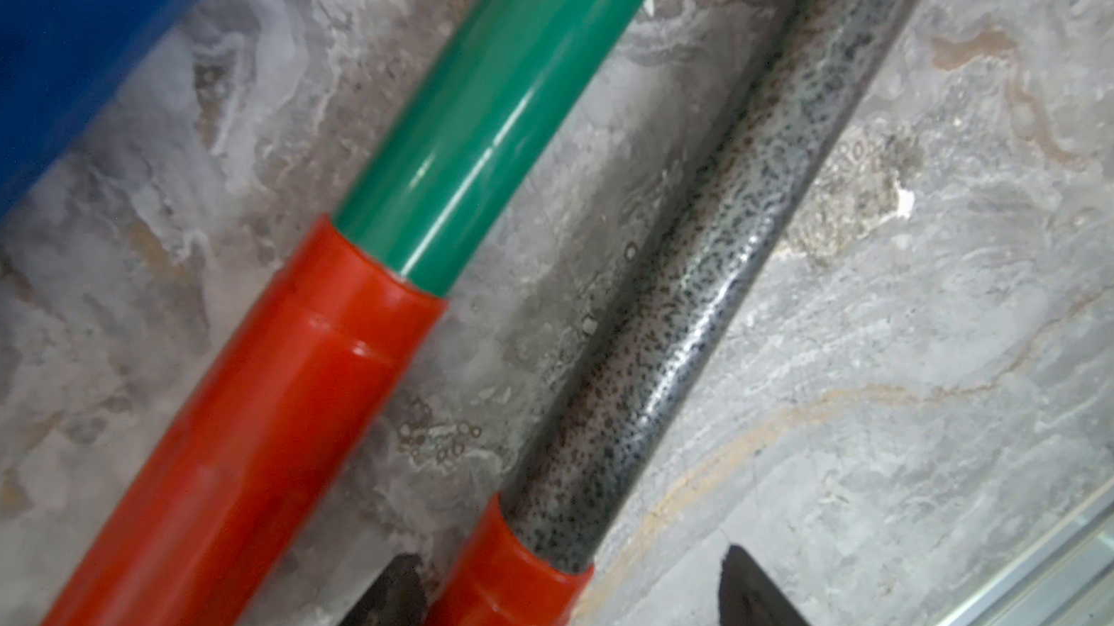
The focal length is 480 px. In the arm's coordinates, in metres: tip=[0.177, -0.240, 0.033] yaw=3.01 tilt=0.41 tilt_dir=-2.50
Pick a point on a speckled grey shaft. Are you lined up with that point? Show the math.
Speckled grey shaft: at (712, 218)
Where the gripper would land: (570, 569)
Offset right in the image ~ 0.028 m
Offset up in the image ~ 0.064 m
Image right, in the arm's axes = (cos(yaw), sin(yaw)) = (cos(3.01), sin(3.01)) = (-0.991, 0.131)
Image up, in the arm's axes = (-sin(yaw), cos(yaw)) = (-0.131, -0.991)
Move = offset right * image right + offset up * image up = 0.028 * (-0.991, 0.131) + 0.064 * (-0.131, -0.991) = (-0.036, -0.060) m
Target = tip + move = (0.177, -0.240) + (-0.036, -0.060) = (0.141, -0.300) m
Distance to move = sqrt((-0.036)**2 + (-0.060)**2) = 0.070 m
Lined up (within 0.02 m)? 0.070 >= 0.02, so no
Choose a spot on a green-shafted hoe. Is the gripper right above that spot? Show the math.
Green-shafted hoe: at (528, 63)
Where the gripper would land: (570, 569)
Offset right in the image ~ -0.008 m
Offset up in the image ~ 0.087 m
Image right, in the arm's axes = (cos(yaw), sin(yaw)) = (cos(3.01), sin(3.01)) = (-0.991, 0.131)
Image up, in the arm's axes = (-sin(yaw), cos(yaw)) = (-0.131, -0.991)
Move = offset right * image right + offset up * image up = -0.008 * (-0.991, 0.131) + 0.087 * (-0.131, -0.991) = (-0.003, -0.087) m
Target = tip + move = (0.177, -0.240) + (-0.003, -0.087) = (0.174, -0.327) m
Distance to move = sqrt((-0.003)**2 + (-0.087)**2) = 0.087 m
Lined up (within 0.02 m)? 0.087 >= 0.02, so no
